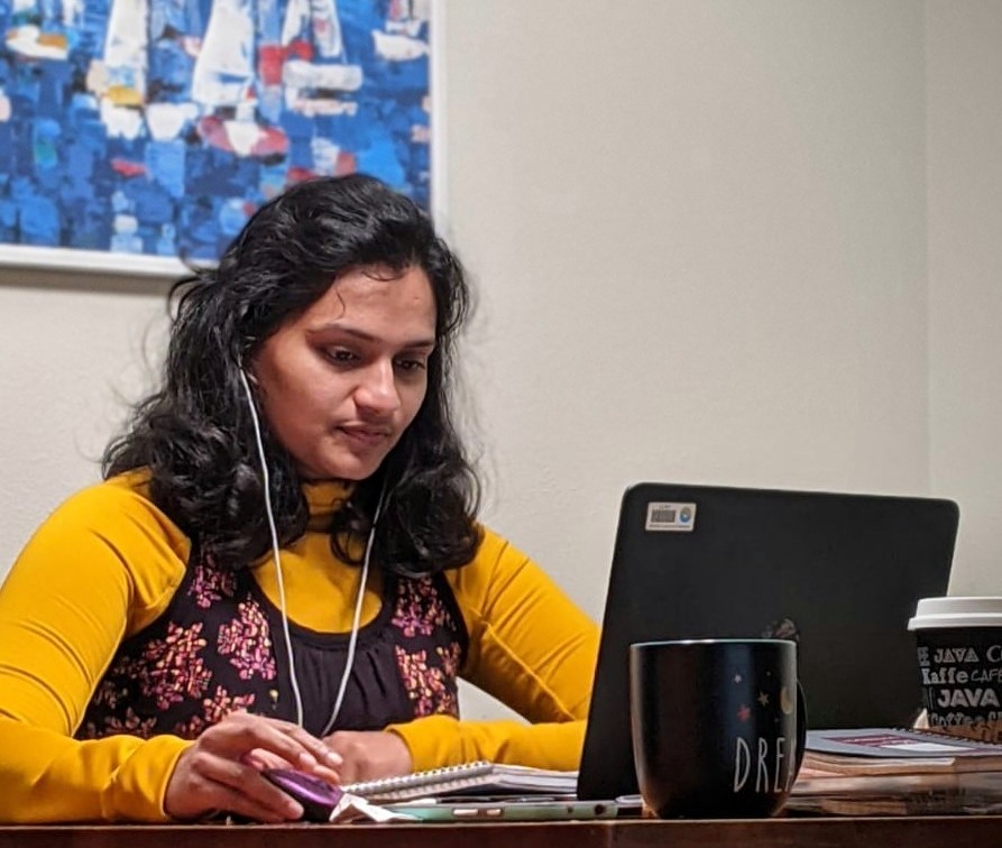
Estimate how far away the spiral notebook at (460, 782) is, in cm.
188.4
